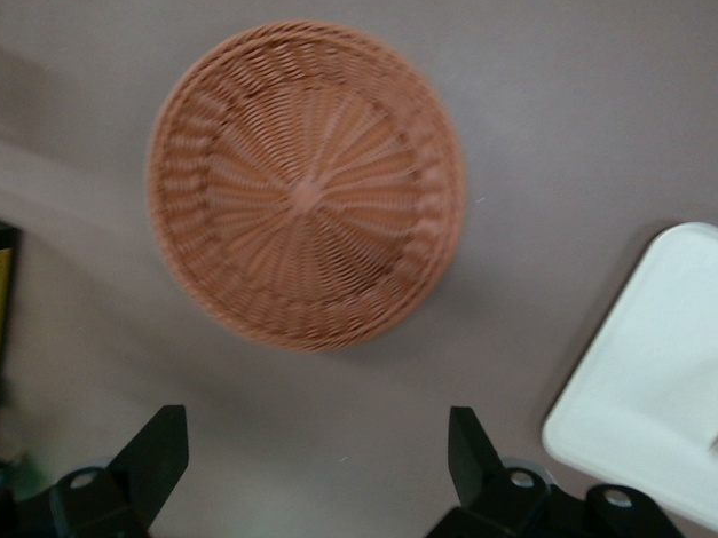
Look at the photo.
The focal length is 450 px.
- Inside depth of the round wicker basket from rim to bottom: 0.046 m
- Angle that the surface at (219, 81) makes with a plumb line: 33 degrees
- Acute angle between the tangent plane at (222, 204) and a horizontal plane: 6 degrees
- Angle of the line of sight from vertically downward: 15 degrees
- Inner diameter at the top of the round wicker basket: 0.275 m
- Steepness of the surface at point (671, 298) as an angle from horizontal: 0 degrees
